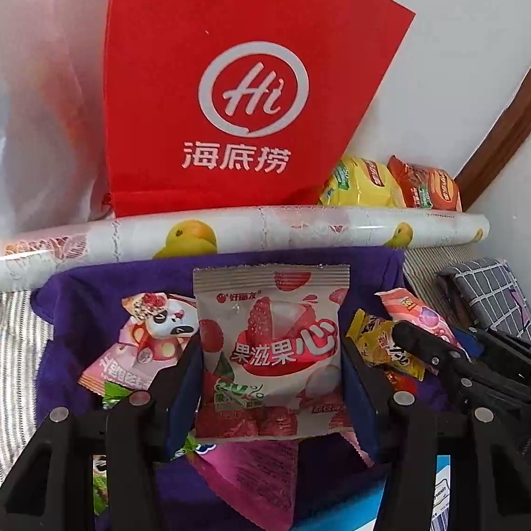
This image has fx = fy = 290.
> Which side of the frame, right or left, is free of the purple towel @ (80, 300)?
right
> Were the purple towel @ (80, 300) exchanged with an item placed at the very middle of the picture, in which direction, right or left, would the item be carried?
left
